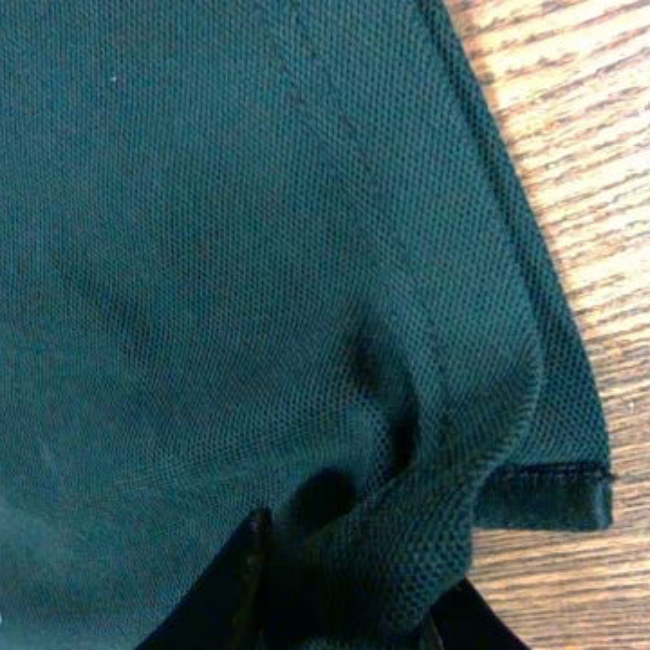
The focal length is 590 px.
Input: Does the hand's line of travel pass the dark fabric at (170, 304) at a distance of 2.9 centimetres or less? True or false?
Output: False.
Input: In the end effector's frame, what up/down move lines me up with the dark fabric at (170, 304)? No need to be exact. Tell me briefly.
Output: You'd move 0.03 metres up.
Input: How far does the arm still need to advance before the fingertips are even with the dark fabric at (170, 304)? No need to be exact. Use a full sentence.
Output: The axial distance from the jaws to the dark fabric at (170, 304) is 0.02 metres.
